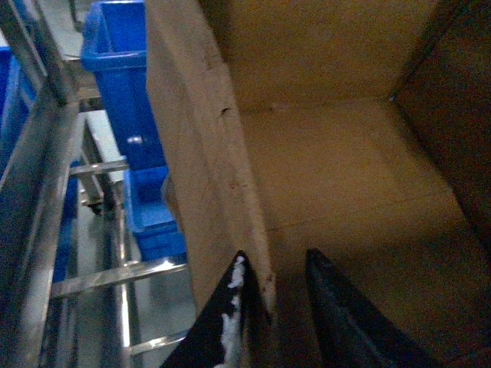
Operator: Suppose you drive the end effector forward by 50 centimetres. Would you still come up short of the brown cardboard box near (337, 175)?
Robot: no
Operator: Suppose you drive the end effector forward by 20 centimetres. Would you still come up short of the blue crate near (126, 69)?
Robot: yes
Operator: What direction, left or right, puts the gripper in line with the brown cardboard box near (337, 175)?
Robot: right
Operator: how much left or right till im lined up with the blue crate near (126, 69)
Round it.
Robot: 6 inches left
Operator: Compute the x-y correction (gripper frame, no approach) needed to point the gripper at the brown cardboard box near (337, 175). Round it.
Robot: 3 inches right, 3 inches down
